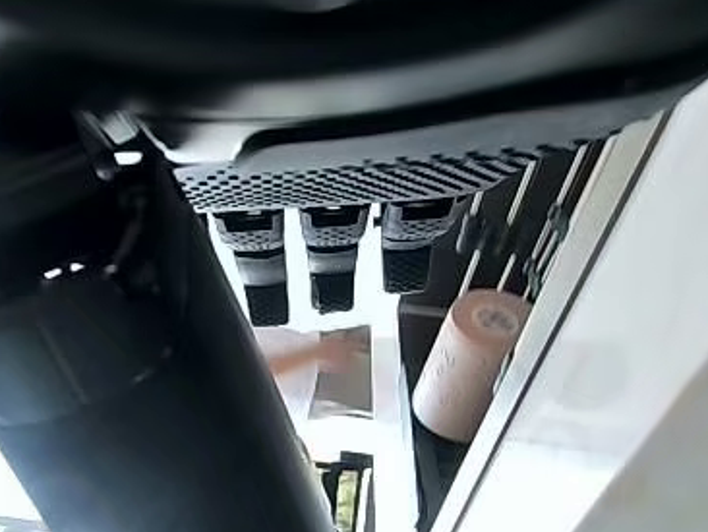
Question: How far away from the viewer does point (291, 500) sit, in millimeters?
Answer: 74

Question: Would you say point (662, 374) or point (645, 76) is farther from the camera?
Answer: point (662, 374)

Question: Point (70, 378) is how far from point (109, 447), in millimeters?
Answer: 10

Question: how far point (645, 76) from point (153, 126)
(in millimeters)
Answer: 45

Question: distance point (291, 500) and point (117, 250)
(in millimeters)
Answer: 40

